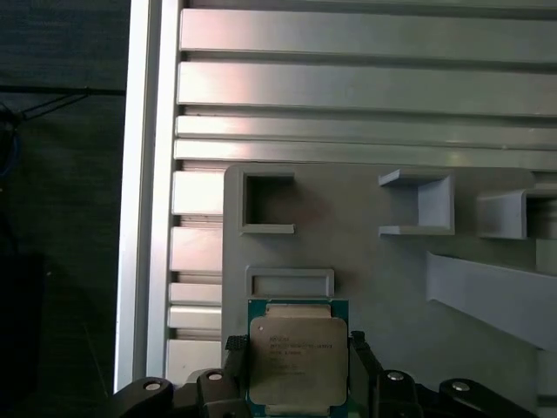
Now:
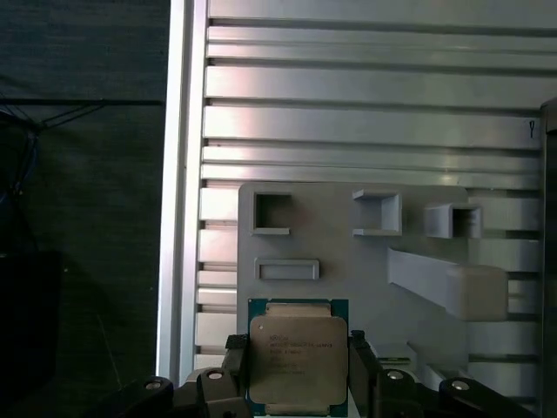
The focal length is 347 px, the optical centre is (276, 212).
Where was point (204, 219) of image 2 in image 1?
[179, 214]
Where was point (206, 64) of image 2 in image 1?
[182, 6]
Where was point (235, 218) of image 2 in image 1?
[220, 211]
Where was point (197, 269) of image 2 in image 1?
[169, 280]
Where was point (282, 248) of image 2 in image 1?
[283, 252]
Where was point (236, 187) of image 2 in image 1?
[221, 170]
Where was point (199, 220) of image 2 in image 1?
[172, 215]
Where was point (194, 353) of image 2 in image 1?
hidden
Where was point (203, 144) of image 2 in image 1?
[177, 113]
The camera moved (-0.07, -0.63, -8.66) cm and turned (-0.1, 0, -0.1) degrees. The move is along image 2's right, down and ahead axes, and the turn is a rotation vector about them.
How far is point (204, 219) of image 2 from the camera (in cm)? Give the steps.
In image 1: (179, 214)
Lens distortion: small
With the camera's turn undone = (179, 214) rotated by (0.1, 0, 0.1) degrees = (179, 213)
Parallax in x = 179 - 204 = -25 px
Pixels from centre = 179 - 276 = -97 px
Depth = (focal length × move right - pixels from centre × move ahead) / parallax = (347 × (-0.07) - (-97) × (-8.66)) / (-25) = (-24.29 - 840.02) / (-25) = -864.31 / (-25) = 34.6 cm
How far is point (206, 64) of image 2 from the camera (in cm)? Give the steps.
In image 1: (182, 6)
Lens distortion: small
With the camera's turn undone = (182, 6) rotated by (0.1, 0, 0.1) degrees = (182, 5)
Parallax in y = 5 - 64 = -59 px
Pixels from centre = 5 - 212 = -207 px
Depth = (focal length × move down - pixels from centre × move ahead) / parallax = (347 × (-0.63) - (-207) × (-8.66)) / (-59) = (-218.61 - 1792.62) / (-59) = -2011.23 / (-59) = 34.1 cm
